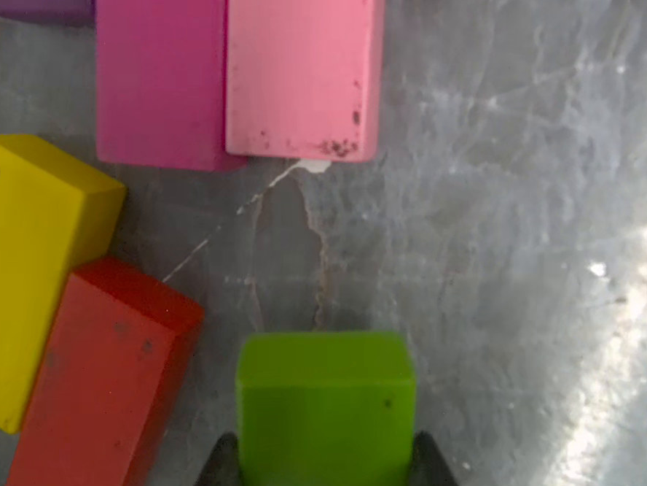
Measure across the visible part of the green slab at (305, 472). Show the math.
Actual size ≈ 2.8 cm
Edges: (242, 472), (406, 472)
Size in the image = 406 − 242 = 164 px
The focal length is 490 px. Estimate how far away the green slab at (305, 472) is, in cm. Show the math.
Depth = focal length × actual size / size in the image = 490 × 2.8 / 164 = 8.4 cm
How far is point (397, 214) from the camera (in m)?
0.105
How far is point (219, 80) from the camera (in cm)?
9.5
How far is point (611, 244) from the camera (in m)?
0.096
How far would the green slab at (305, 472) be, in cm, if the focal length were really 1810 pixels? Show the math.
Depth = focal length × actual size / size in the image = 1810 × 2.8 / 164 = 30.9 cm
